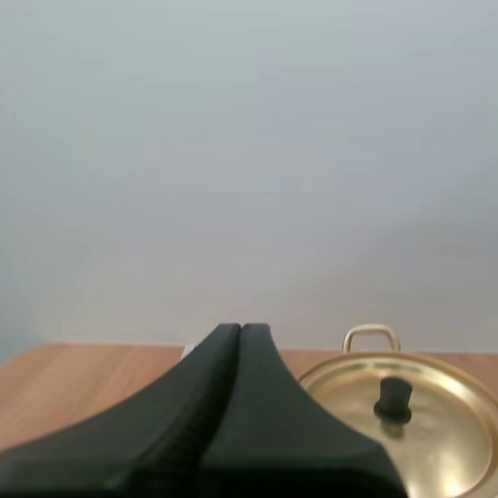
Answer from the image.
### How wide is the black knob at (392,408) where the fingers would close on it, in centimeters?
Just about 2.0 centimeters.

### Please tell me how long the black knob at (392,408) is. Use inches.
1.2 inches or so.

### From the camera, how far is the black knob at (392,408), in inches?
Approximately 11.8 inches.

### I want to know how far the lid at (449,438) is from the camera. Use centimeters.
Roughly 29.0 centimeters from the viewpoint.

